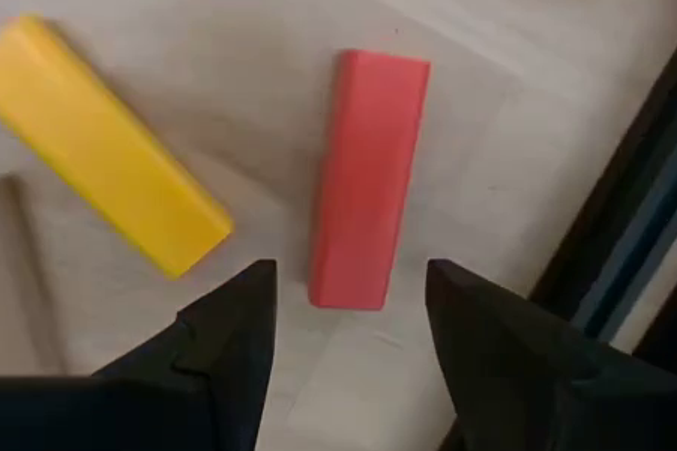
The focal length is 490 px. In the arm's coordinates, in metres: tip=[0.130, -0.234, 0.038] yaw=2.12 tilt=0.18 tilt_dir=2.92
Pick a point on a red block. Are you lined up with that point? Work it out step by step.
Red block: pixel (370, 178)
Where the gripper would land: (334, 231)
Error right in the picture ≈ 0.011 m
Error up in the picture ≈ 0.016 m
Picture right, in the arm's axes = (cos(yaw), sin(yaw)) = (cos(2.12), sin(2.12)) = (-0.522, 0.853)
Picture up, in the arm's axes = (-sin(yaw), cos(yaw)) = (-0.853, -0.522)
Move = error right × picture right + error up × picture up = 0.011 × (-0.522, 0.853) + 0.016 × (-0.853, -0.522) = (-0.019, 0.001) m
Goal = tip + move = (0.130, -0.234) + (-0.019, 0.001) = (0.111, -0.233) m
Distance to move = √((-0.019)² + 0.001²) = 0.019 m
Lined up (within 0.02 m)? 0.019 < 0.02, so yes
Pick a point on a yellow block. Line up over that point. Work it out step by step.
Yellow block: pixel (96, 143)
Where the gripper would land: (334, 231)
Error right in the picture ≈ -0.063 m
Error up in the picture ≈ 0.027 m
Picture right, in the arm's axes = (cos(yaw), sin(yaw)) = (cos(2.12), sin(2.12)) = (-0.522, 0.853)
Picture up, in the arm's axes = (-sin(yaw), cos(yaw)) = (-0.853, -0.522)
Move = error right × picture right + error up × picture up = -0.063 × (-0.522, 0.853) + 0.027 × (-0.853, -0.522) = (0.010, -0.068) m
Goal = tip + move = (0.130, -0.234) + (0.010, -0.068) = (0.140, -0.302) m
Distance to move = √(0.010² + (-0.068)²) = 0.069 m
Lined up to begin with (within 0.02 m)? 0.069 ≥ 0.02, so no
